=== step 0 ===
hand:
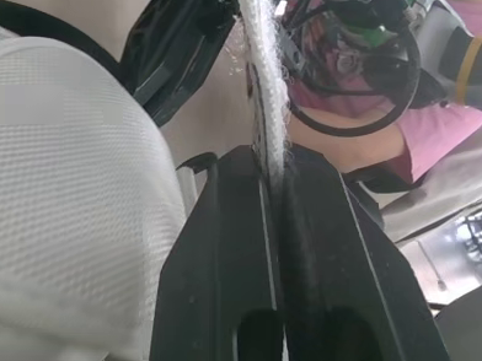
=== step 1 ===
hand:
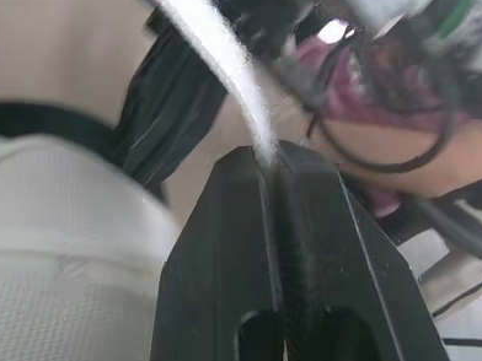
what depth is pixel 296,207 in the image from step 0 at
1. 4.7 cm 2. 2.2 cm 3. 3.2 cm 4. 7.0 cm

4

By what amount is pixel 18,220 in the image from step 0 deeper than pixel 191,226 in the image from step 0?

2.0 cm

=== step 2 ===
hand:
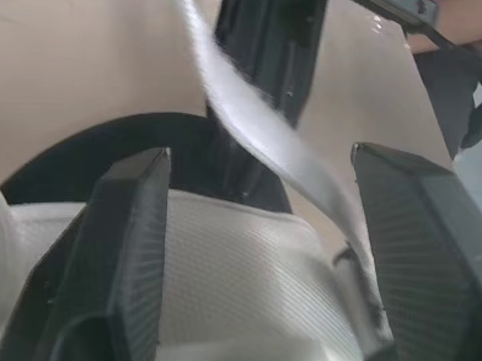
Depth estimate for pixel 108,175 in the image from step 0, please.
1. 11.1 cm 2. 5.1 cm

1

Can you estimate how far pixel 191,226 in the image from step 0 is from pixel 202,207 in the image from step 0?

0.4 cm

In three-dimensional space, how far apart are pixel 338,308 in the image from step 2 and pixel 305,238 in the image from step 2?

2.1 cm

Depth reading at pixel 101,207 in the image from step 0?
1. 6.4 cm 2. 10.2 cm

2

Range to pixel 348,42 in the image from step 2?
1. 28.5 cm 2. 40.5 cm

1

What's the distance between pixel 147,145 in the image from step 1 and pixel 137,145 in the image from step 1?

0.4 cm

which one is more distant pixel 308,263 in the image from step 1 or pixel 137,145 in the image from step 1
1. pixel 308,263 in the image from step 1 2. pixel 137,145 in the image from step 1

2

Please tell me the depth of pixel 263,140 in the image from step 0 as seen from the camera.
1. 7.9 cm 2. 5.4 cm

1

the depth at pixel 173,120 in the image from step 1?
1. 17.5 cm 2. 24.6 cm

1

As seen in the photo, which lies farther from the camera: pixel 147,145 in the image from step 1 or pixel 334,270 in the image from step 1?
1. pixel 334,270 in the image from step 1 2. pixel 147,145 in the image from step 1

2

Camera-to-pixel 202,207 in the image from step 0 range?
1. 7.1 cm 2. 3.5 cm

1

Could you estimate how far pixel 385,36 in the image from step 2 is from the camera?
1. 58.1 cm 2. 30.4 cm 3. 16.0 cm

2

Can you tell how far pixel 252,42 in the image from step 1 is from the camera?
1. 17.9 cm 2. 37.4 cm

1

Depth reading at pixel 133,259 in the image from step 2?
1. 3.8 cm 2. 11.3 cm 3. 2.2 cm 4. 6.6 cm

4

